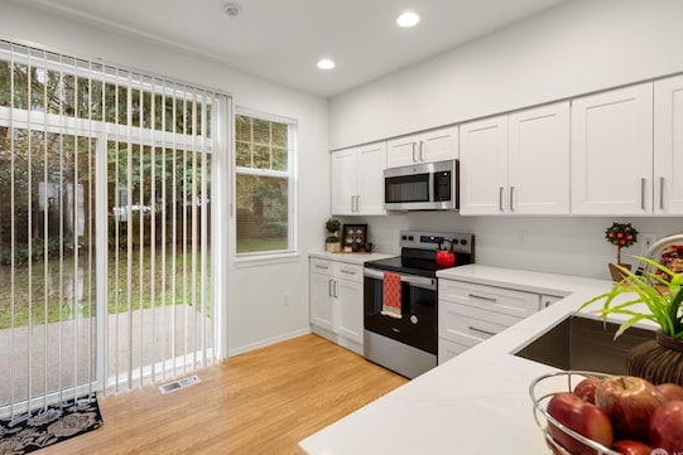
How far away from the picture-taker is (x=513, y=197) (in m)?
2.47

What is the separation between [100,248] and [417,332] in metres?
2.48

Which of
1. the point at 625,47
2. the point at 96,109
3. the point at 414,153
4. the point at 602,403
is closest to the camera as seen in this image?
the point at 602,403

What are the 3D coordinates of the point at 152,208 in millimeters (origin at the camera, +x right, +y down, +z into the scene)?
(-1466, -153, 2596)

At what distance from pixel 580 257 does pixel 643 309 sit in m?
0.86

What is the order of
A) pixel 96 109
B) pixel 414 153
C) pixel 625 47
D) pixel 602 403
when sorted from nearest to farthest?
pixel 602 403 < pixel 625 47 < pixel 96 109 < pixel 414 153

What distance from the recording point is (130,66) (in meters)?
2.50

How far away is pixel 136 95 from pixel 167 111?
23 centimetres

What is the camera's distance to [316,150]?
387 centimetres

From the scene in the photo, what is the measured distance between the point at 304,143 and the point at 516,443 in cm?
347

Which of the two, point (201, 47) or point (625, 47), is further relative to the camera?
point (201, 47)

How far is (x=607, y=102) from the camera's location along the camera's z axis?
2.03m

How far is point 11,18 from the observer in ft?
6.83

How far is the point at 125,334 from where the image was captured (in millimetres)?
2615

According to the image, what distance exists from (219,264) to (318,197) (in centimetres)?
136

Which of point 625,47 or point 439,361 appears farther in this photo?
point 439,361

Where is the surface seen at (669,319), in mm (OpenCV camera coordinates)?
(636, 177, 669)

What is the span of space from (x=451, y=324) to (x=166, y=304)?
7.30ft

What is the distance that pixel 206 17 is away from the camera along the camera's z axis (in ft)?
7.59

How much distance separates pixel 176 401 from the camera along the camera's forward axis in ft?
8.18

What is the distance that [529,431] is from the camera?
27.3 inches

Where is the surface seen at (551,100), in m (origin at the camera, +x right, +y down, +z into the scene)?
(1.41, -0.86, 2.24)

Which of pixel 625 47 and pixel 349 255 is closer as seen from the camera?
pixel 625 47
